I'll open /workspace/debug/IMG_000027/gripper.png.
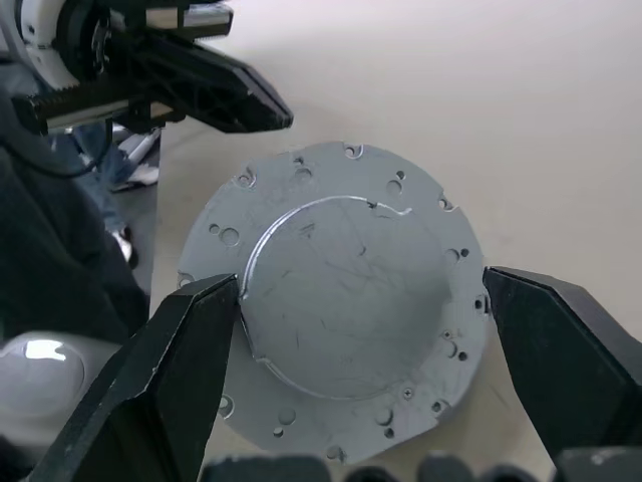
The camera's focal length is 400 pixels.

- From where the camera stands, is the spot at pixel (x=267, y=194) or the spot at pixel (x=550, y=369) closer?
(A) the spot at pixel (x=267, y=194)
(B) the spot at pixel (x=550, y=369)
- (B)
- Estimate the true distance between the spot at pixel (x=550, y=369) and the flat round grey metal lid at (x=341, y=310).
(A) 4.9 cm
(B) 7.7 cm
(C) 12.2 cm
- (A)
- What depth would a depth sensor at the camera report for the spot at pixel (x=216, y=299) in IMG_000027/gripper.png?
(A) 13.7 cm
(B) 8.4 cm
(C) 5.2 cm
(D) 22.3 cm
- (B)
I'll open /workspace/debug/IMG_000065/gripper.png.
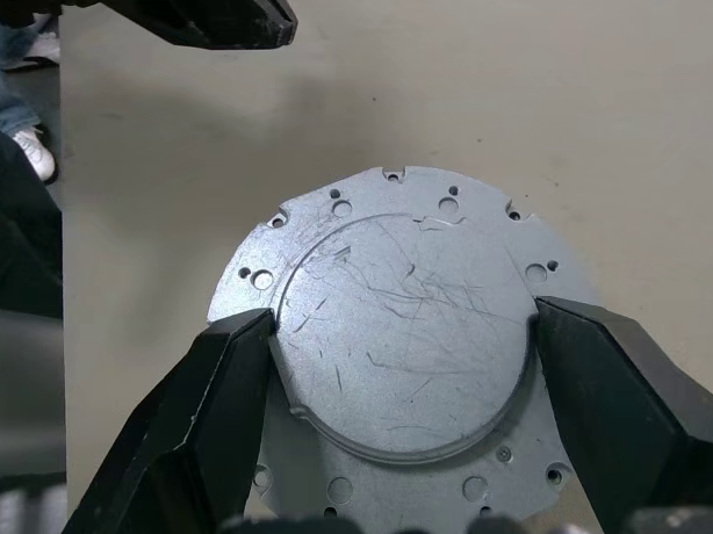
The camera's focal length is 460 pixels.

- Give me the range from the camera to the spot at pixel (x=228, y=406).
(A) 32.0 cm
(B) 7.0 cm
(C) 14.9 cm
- (B)
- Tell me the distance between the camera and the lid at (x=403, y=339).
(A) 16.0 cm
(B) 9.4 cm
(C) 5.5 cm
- (B)
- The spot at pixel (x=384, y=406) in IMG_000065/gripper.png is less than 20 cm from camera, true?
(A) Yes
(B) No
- (A)
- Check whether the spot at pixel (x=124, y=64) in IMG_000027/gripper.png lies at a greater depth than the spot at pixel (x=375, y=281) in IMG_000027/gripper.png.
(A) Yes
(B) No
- (A)
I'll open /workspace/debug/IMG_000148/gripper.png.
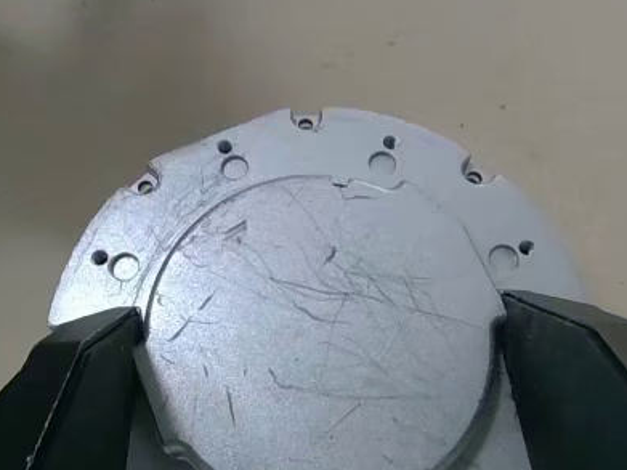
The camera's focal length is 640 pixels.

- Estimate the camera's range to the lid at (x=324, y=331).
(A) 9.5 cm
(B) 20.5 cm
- (A)
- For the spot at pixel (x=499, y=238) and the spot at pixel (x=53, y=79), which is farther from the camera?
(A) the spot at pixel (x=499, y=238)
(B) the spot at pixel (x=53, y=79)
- (B)
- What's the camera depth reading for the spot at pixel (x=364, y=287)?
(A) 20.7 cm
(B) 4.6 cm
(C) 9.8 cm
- (C)
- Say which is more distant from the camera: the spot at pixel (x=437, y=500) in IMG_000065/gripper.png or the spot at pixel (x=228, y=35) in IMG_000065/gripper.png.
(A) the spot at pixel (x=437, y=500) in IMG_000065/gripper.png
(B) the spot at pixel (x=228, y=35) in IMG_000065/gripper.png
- (B)
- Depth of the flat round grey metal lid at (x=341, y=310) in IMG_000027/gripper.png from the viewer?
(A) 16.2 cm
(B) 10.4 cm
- (B)
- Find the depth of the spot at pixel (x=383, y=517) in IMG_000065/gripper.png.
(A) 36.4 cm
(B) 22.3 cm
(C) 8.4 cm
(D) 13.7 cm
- (C)
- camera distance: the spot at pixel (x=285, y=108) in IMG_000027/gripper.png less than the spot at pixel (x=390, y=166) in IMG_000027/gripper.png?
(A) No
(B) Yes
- (A)
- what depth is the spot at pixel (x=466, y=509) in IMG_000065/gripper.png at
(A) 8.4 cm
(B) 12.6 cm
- (A)
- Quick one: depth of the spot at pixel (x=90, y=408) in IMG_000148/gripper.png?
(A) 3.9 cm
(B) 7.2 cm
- (B)
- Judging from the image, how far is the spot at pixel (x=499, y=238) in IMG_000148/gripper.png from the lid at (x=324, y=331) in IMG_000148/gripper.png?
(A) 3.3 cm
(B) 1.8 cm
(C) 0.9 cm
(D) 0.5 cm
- (A)
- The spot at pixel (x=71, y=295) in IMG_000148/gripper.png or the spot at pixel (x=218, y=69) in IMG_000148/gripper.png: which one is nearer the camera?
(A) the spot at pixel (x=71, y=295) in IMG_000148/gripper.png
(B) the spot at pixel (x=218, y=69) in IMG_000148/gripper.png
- (A)
